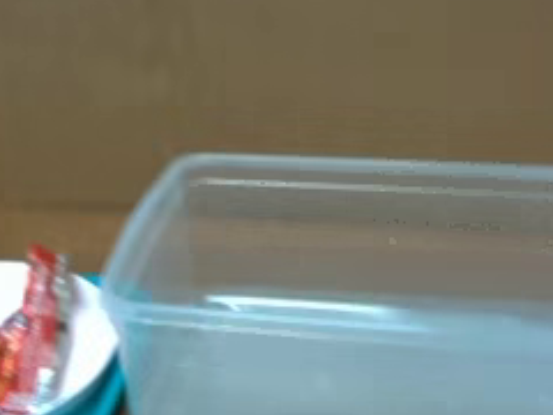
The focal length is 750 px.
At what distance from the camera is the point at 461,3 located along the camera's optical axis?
56.1 centimetres

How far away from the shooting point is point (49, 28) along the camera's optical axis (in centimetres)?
59.8

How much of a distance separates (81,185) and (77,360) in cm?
26.0

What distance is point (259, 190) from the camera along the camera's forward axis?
0.47m

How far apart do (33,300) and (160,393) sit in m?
0.15

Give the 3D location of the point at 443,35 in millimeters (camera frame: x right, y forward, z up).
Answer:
(124, 573, 128)

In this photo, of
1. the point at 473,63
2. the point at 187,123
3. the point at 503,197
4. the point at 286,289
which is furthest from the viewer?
the point at 187,123

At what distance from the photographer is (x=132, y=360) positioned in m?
0.32

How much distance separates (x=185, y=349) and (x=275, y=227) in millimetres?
179

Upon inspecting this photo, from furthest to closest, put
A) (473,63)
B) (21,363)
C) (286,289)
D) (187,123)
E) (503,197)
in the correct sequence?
(187,123) > (473,63) > (286,289) > (503,197) > (21,363)

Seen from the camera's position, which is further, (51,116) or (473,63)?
(51,116)

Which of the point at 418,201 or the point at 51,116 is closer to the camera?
the point at 418,201

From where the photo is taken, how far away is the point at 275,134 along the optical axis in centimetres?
61.7

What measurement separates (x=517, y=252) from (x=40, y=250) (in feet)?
0.98

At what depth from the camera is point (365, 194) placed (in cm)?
46.5

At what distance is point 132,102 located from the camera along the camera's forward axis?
2.025 feet

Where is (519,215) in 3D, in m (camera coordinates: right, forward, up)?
(0.145, 0.461, -0.005)

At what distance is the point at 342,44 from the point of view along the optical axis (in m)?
0.58

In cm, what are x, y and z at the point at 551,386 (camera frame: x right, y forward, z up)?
(10.5, 29.5, -6.9)

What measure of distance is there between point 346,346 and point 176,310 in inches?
2.73

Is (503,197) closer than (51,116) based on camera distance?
Yes

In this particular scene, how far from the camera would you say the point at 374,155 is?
617 millimetres

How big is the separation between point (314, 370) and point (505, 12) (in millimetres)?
364
